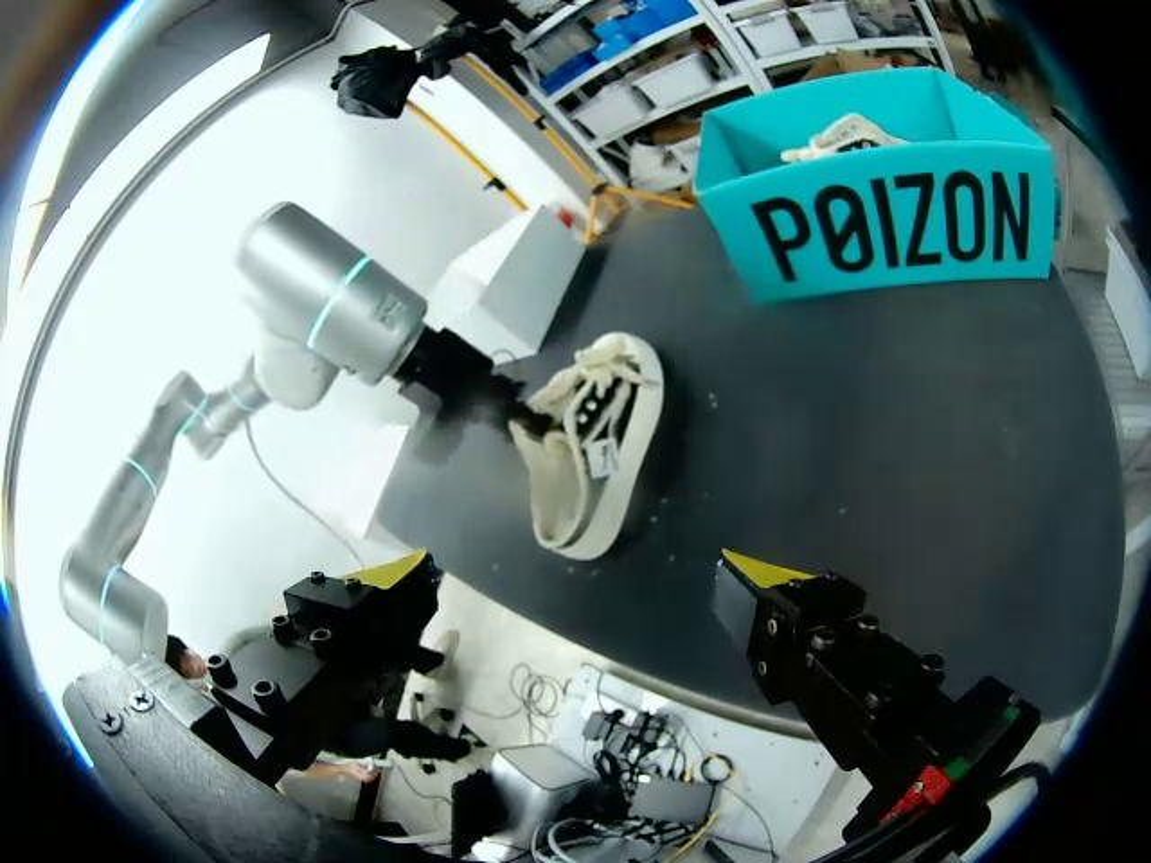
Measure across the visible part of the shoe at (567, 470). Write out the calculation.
Physical span: about 23.4 cm
Opposite edges: (542, 546), (614, 333)
Span in the image = sqrt((614 - 542)^2 + (546 - 333)^2) = 225 px
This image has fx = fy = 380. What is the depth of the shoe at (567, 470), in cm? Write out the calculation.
Distance from the camera = focal length * physical span / span in the image = 380 * 23.4 / 225 = 39.5 cm
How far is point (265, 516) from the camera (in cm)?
113.0
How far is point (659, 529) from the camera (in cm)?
33.5
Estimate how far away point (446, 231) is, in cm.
173.2
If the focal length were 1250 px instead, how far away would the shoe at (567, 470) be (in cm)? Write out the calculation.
Distance from the camera = focal length * physical span / span in the image = 1250 * 23.4 / 225 = 130.0 cm
